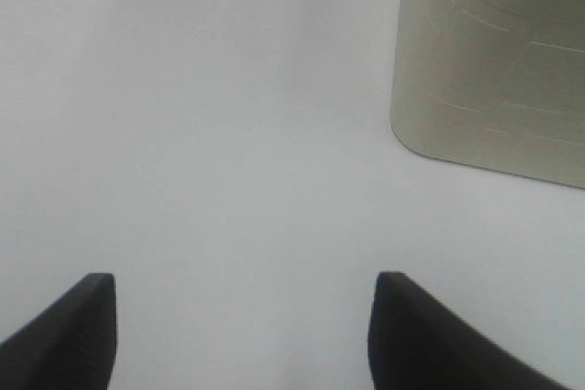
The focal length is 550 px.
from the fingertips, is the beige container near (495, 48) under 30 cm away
Yes
